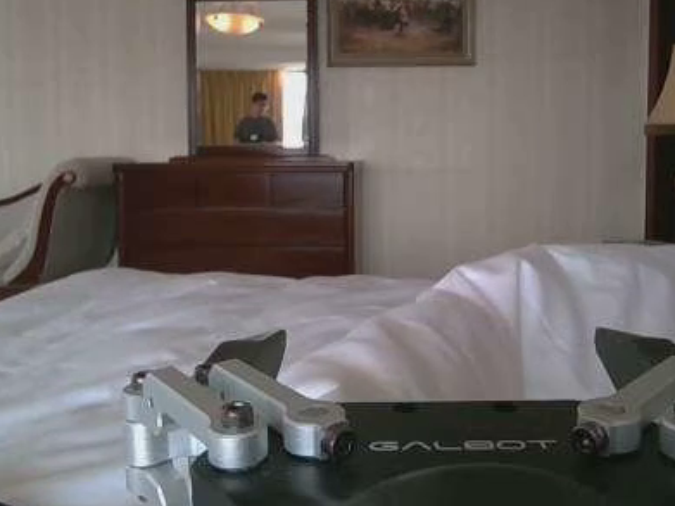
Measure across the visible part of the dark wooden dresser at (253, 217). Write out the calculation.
Actual size ≈ 111.5 cm
Endpoints: (119, 217), (353, 217)
Size in pixels = 353 - 119 = 234 px
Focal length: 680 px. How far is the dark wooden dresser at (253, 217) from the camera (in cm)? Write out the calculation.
Distance from the camera = focal length · actual size / size in pixels = 680 · 111.5 / 234 = 324.0 cm
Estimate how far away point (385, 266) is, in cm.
372.7
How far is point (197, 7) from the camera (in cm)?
360.5
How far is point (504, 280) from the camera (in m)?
0.611
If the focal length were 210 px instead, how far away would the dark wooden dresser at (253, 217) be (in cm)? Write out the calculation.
Distance from the camera = focal length · actual size / size in pixels = 210 · 111.5 / 234 = 100.1 cm
